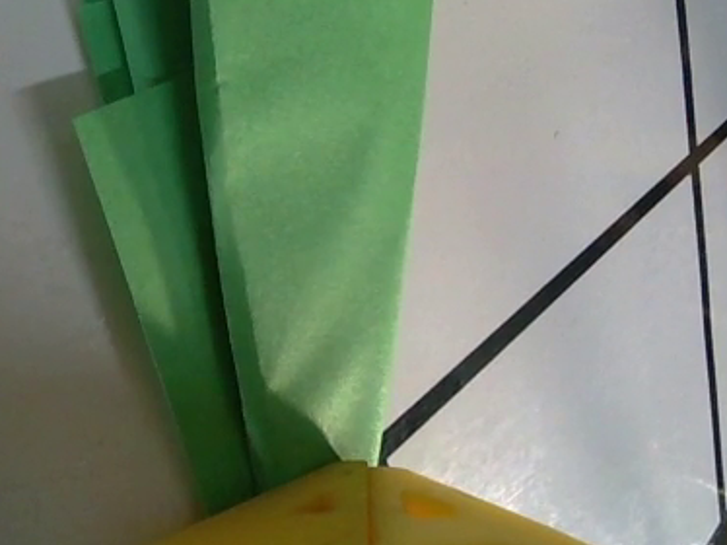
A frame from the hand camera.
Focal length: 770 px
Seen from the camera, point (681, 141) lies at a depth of 6.1 inches.
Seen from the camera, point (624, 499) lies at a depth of 6.3 inches.
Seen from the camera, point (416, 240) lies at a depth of 4.0 inches.
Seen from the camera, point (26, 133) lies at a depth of 2.5 inches.
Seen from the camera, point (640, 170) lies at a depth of 5.6 inches.
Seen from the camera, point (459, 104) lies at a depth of 4.1 inches.
